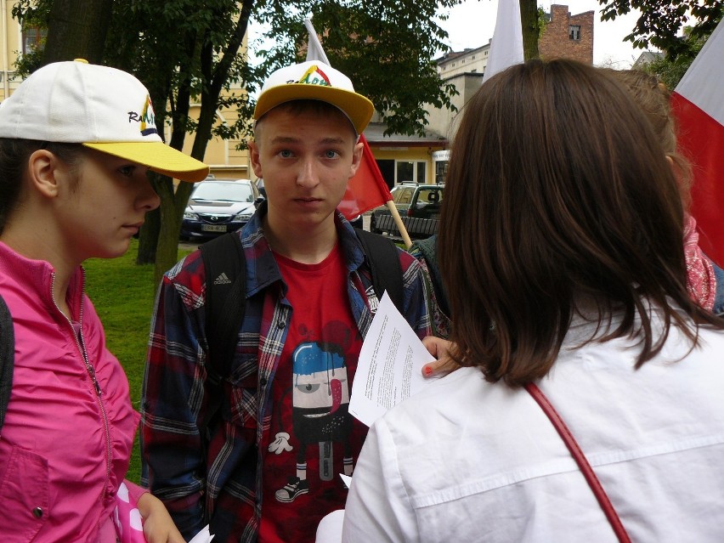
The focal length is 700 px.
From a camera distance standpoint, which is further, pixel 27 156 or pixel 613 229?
pixel 27 156

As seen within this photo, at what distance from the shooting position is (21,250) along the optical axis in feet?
5.25

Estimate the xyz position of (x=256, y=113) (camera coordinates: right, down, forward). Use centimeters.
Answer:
(-32, -49, 215)

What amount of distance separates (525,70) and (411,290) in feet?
3.71

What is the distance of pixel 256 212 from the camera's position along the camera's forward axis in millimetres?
2164

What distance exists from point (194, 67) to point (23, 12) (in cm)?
414

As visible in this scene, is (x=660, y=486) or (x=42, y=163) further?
(x=42, y=163)

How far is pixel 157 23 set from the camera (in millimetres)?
7434

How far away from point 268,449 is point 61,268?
699 millimetres

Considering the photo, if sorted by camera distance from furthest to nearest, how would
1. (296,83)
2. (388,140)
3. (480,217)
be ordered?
(388,140) > (296,83) > (480,217)

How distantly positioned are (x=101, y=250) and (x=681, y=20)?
11207mm

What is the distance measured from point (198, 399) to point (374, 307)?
22.2 inches

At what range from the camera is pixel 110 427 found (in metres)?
1.60

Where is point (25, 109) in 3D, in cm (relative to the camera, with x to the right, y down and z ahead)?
(-77, -37, 160)

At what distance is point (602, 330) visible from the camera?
102 cm

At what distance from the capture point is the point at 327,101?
6.89 feet

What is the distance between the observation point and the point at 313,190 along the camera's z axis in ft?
6.72

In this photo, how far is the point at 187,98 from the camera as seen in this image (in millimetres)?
9406

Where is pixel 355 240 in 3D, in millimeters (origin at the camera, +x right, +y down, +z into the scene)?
(-20, -97, 2154)

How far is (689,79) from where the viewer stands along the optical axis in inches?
129

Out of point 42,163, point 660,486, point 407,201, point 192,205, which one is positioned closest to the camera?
point 660,486

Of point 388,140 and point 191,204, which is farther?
point 388,140

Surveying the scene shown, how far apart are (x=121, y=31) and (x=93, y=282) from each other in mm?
4481
